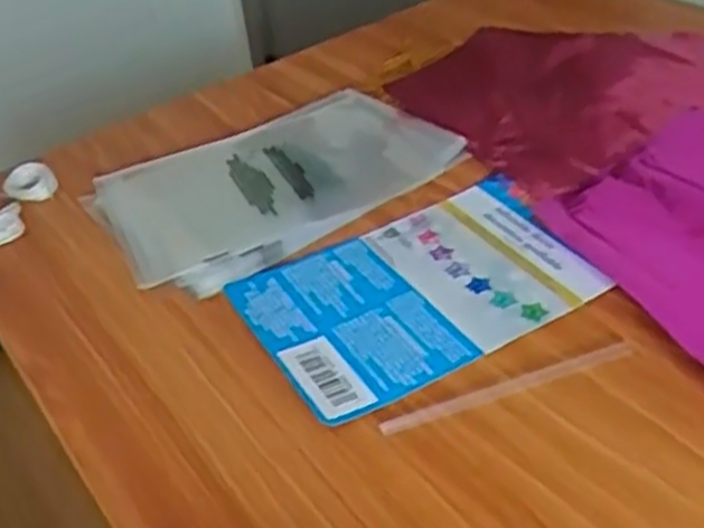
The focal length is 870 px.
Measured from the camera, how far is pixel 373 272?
457mm

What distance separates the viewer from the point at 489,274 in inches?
17.42

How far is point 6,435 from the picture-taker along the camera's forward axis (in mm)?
1633

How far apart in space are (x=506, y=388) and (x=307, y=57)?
39.1 centimetres

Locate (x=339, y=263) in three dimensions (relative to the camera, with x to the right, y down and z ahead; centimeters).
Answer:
(-0.7, 0.0, 46.1)

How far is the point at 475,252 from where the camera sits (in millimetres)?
461

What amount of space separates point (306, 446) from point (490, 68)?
37.2cm

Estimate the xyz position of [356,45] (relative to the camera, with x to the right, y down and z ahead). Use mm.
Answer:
(4, -177, 697)

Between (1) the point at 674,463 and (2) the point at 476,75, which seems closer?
(1) the point at 674,463

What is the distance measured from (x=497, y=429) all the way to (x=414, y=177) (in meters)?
0.195

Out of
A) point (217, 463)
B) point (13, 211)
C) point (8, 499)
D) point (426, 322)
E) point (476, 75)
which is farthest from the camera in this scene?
point (8, 499)

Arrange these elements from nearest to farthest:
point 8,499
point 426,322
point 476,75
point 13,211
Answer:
point 426,322
point 13,211
point 476,75
point 8,499

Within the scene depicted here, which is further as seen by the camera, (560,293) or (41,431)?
(41,431)

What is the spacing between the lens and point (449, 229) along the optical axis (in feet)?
1.576

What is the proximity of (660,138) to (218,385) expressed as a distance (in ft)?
1.037

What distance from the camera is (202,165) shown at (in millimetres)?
552

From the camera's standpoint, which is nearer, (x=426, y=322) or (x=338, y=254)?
(x=426, y=322)

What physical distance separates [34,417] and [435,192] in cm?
134.6

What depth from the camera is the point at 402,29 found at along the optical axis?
0.709 metres

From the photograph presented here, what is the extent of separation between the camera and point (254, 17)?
2031 mm

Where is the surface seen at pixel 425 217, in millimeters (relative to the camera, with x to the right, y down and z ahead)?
(42, -26, 491)

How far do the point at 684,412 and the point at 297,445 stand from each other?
16.1cm

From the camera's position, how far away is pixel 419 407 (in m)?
0.378
